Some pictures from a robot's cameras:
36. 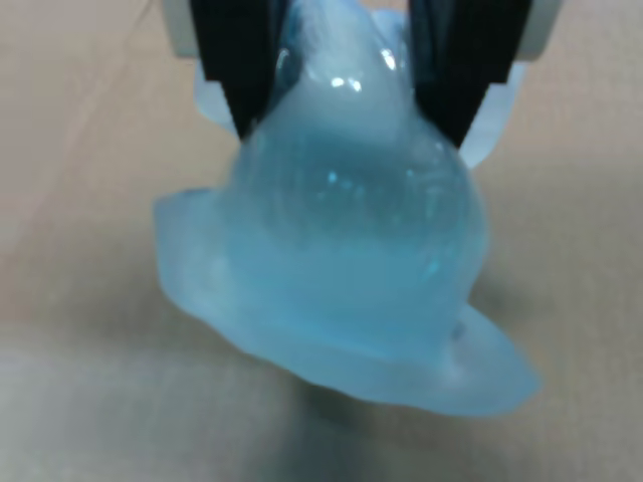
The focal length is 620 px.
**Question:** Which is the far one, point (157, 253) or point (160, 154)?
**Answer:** Point (160, 154)

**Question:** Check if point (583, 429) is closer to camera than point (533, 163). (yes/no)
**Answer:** Yes

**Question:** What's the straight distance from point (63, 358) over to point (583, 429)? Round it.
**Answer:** 0.11 meters

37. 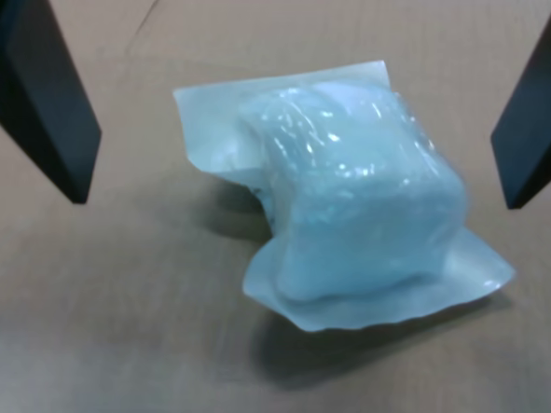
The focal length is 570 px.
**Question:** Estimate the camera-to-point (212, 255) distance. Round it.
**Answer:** 0.15 meters

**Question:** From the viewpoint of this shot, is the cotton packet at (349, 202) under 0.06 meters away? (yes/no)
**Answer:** No

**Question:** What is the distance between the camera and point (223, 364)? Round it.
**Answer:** 0.14 meters

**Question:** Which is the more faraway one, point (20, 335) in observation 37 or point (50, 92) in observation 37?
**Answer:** Point (20, 335) in observation 37

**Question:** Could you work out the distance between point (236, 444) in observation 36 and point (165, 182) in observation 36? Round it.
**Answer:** 0.07 meters

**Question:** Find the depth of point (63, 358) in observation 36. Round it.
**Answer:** 0.13 meters

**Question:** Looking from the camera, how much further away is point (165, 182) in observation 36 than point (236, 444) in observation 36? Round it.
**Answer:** 0.04 meters

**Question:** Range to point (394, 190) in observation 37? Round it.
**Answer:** 0.12 meters

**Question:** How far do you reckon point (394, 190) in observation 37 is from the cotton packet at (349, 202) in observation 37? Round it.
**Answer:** 0.01 meters

